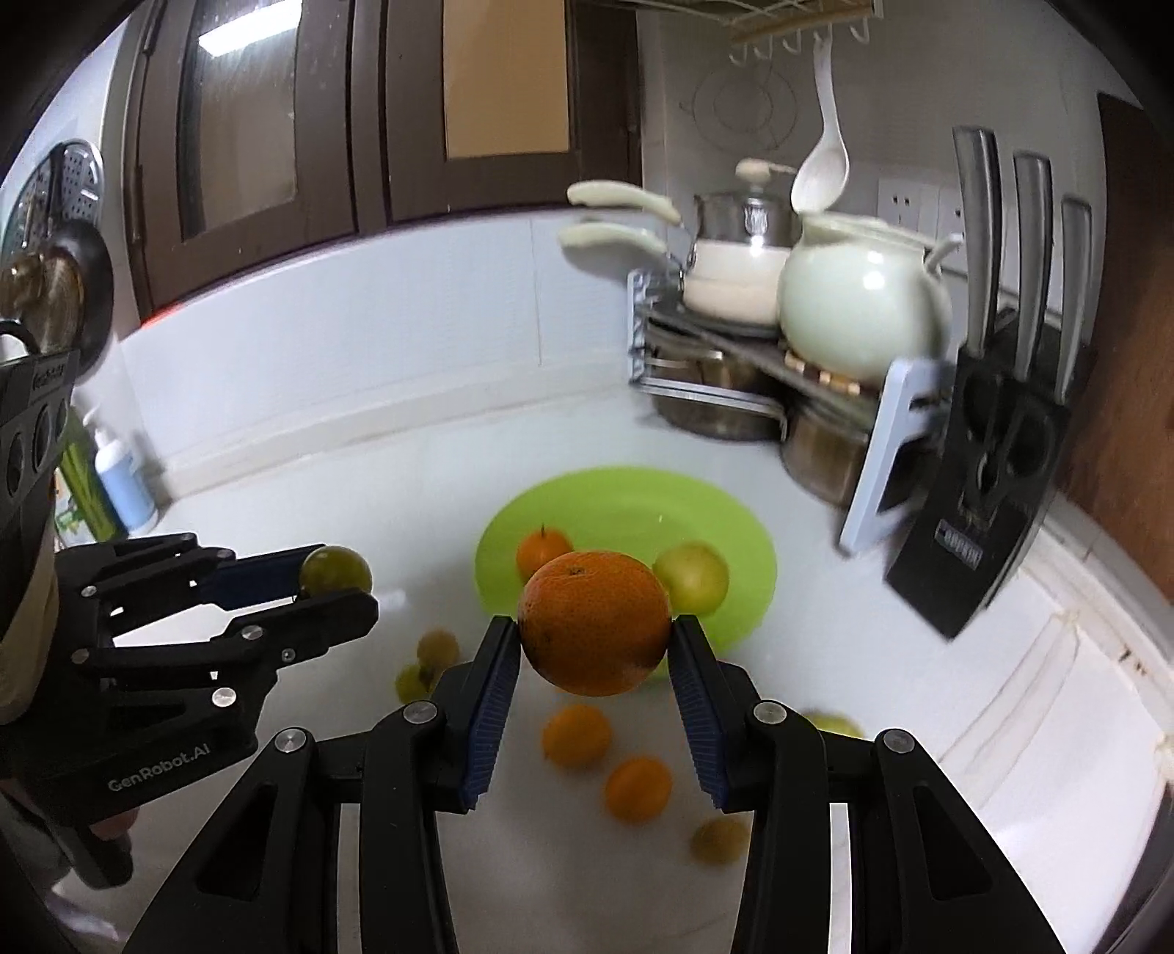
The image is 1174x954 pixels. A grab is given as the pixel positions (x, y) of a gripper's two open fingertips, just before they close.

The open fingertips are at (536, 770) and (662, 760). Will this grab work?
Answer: No

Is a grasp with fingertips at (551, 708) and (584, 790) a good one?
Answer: Yes

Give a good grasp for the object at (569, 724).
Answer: [[535, 791], [616, 703]]

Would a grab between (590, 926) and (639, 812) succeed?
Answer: No

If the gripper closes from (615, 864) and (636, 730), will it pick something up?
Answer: Yes

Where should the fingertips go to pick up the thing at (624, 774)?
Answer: [[586, 787], [688, 803]]

